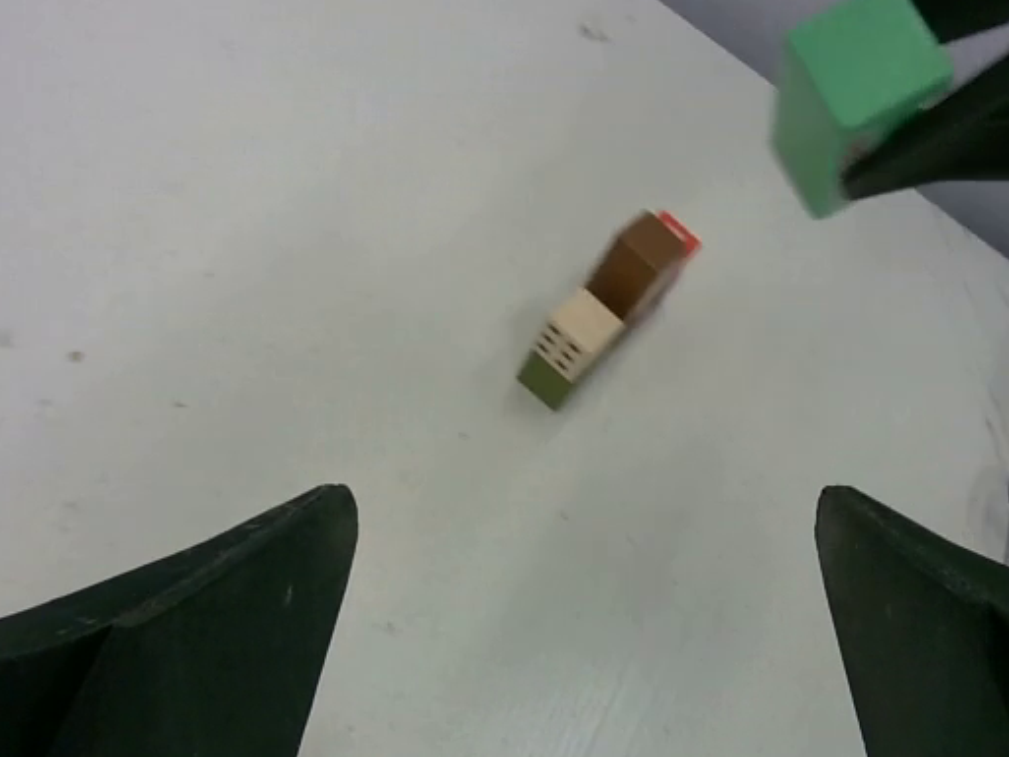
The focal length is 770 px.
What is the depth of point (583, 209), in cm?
50.7
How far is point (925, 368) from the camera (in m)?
0.575
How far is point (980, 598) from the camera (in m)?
0.086
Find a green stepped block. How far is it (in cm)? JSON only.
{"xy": [864, 63], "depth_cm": 19.8}
